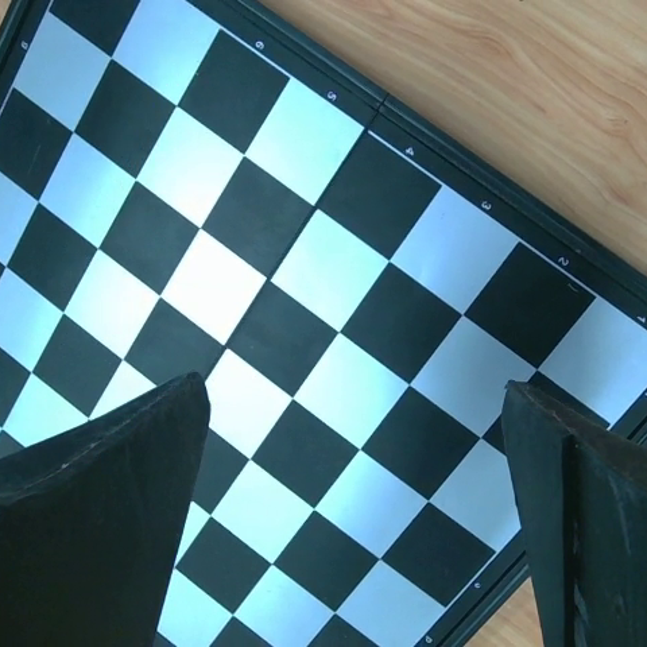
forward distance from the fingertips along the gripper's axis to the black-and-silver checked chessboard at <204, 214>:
4 in
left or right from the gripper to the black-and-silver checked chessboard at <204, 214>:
left
